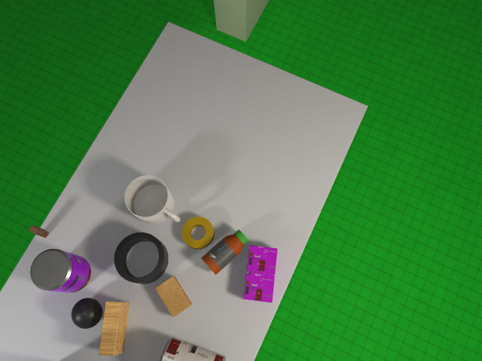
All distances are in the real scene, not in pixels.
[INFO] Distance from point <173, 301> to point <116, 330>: 4.5 inches
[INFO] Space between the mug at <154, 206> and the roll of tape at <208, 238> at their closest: 0.5 inches
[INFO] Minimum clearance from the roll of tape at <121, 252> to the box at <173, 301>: 0.6 inches
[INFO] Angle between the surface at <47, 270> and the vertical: 90 deg
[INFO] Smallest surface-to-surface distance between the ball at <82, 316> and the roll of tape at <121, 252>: 2.6 inches
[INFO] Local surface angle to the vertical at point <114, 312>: 89 deg
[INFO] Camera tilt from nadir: 16 deg
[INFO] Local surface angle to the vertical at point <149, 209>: 90 deg
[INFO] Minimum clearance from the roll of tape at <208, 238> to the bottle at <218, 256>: 0.5 inches
